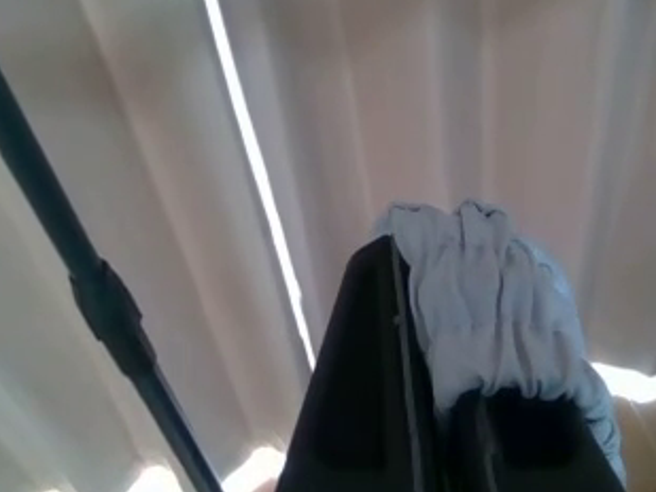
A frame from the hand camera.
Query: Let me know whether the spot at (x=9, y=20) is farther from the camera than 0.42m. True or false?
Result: True
